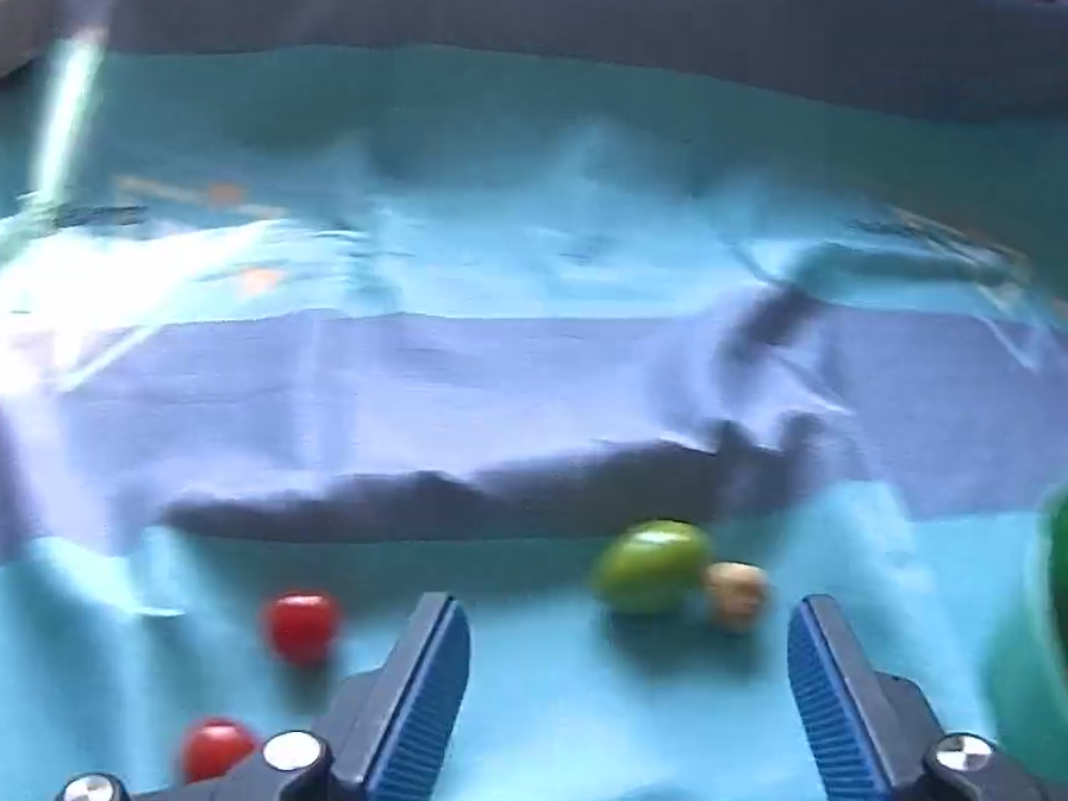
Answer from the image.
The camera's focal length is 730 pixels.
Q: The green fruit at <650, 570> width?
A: approx. 4.1 cm
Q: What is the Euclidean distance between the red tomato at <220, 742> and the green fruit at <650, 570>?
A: approx. 16.5 cm
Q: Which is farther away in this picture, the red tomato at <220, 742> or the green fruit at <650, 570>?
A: the green fruit
